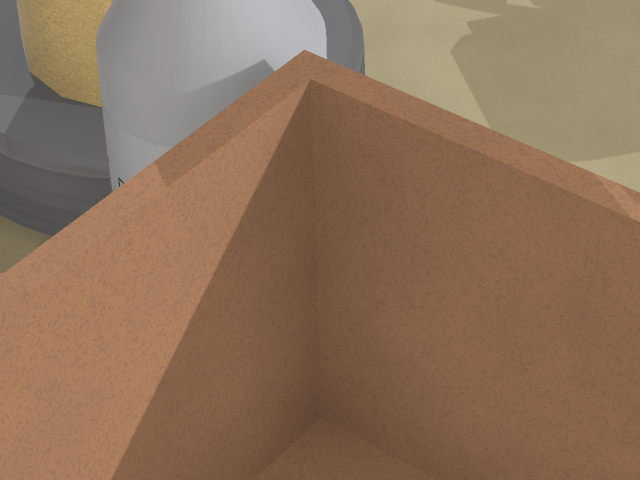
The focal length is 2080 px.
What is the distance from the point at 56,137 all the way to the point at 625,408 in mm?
218

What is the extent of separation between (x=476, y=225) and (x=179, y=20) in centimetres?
9.2

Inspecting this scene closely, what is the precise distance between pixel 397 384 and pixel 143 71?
0.11 m

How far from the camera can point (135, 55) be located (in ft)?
1.74

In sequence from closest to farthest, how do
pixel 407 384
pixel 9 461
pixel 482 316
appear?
1. pixel 9 461
2. pixel 482 316
3. pixel 407 384

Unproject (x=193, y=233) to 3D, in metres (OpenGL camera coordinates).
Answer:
(-0.030, 0.002, -0.497)

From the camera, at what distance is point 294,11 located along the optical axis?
534 millimetres

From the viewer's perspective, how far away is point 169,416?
1.707 feet

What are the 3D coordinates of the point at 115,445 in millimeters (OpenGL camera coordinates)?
(-50, -50, -505)

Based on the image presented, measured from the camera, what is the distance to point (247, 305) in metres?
0.53

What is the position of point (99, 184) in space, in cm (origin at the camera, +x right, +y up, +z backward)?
(-6.7, 1.7, -63.1)

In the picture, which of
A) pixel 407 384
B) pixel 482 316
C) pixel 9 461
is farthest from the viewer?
pixel 407 384

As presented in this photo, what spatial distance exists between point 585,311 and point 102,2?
20.2 centimetres

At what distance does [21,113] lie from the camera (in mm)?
648

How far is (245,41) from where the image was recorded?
1.719 ft

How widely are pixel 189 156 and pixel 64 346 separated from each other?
5.5cm

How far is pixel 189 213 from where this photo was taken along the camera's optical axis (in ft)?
1.61

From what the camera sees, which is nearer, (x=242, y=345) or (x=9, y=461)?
(x=9, y=461)

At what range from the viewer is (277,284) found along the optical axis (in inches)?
21.19

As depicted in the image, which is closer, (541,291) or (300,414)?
(541,291)

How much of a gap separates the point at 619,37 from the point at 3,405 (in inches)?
13.53

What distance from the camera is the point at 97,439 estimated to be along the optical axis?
49.8cm
